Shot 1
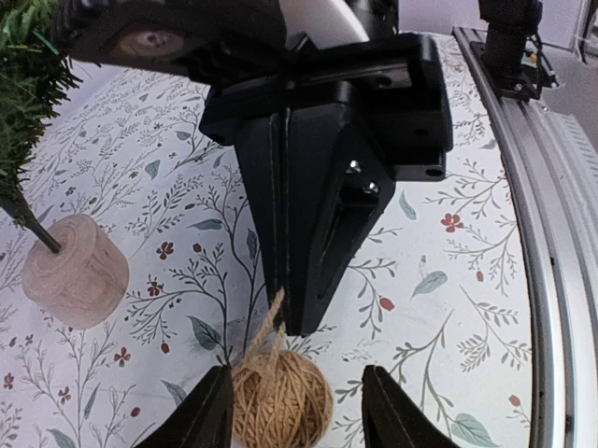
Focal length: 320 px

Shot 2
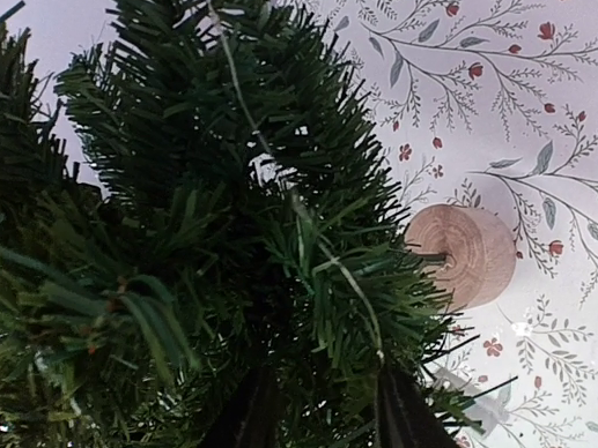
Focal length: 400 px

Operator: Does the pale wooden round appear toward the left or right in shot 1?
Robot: Left
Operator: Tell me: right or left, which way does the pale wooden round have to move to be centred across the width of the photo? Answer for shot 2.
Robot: Left
